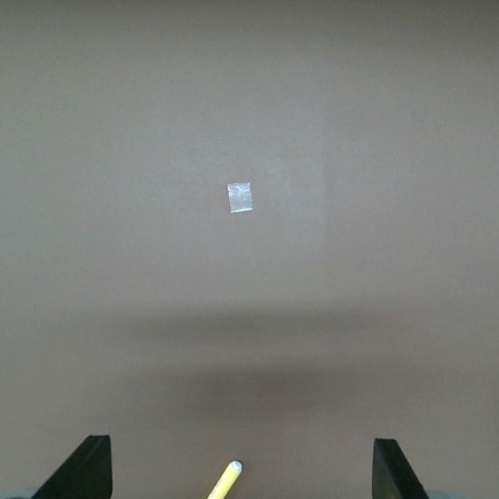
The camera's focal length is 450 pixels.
The side of the gripper that the small pale square is on is the left.
The scene depth at the small pale square is forty-seven centimetres.
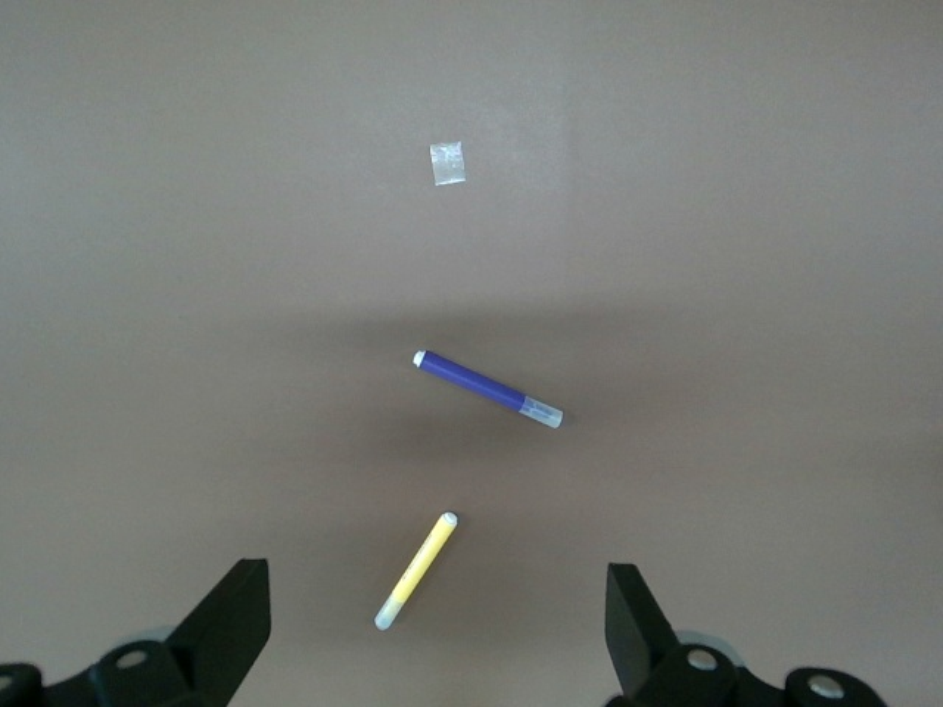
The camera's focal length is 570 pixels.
The scene depth at the small pale scrap is forty-four centimetres.
